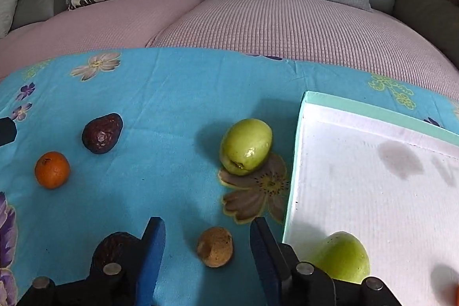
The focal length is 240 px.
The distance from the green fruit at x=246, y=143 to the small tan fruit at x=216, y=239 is seventy-three millimetres.
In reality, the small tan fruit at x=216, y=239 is twenty-two millimetres wide.
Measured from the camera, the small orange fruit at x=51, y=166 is one hundred eighty-five millimetres away.
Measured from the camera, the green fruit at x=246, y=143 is one hundred seventy-four millimetres away.
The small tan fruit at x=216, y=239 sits one hundred thirty-eight millimetres from the camera.
